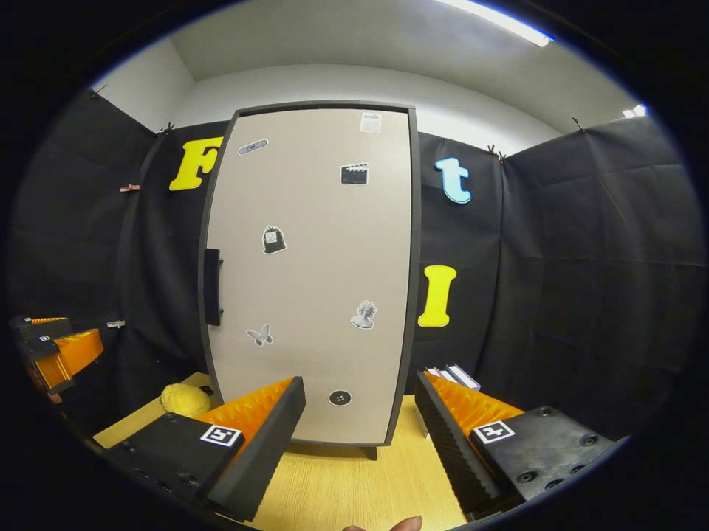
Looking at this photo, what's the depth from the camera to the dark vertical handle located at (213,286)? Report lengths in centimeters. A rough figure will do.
30 centimeters.
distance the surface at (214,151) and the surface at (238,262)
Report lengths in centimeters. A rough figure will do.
88 centimeters.
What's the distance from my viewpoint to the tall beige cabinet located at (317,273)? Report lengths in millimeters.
331 millimeters.
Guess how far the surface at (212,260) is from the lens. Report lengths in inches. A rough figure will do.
12 inches.
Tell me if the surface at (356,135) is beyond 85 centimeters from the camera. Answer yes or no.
No.
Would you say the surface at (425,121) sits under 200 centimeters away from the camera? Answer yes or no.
Yes.
